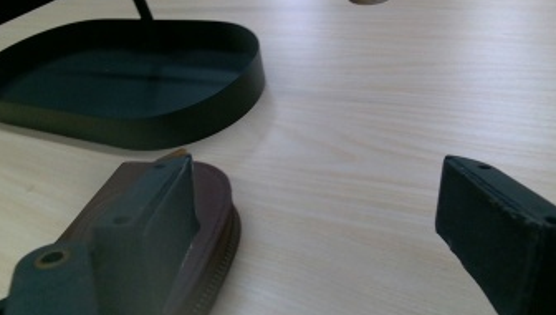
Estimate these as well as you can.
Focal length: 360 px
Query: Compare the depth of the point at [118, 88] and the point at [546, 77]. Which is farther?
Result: Seen from the camera, of the point at [118, 88] and the point at [546, 77] the further one is the point at [118, 88].
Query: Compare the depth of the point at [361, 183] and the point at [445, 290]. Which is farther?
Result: Seen from the camera, of the point at [361, 183] and the point at [445, 290] the further one is the point at [361, 183].
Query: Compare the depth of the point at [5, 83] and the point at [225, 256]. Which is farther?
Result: Seen from the camera, of the point at [5, 83] and the point at [225, 256] the further one is the point at [5, 83].
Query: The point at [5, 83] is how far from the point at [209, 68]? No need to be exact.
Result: Going straight from the point at [209, 68] to the point at [5, 83] covers 226 mm.
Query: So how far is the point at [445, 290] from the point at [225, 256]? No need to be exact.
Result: Straight-line distance, the point at [445, 290] to the point at [225, 256]: 101 mm.
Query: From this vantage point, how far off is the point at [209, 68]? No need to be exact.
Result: The range from the camera to the point at [209, 68] is 335 mm.
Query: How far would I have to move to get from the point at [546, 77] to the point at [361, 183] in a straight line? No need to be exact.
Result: The real-world distance between the point at [546, 77] and the point at [361, 183] is approximately 172 mm.
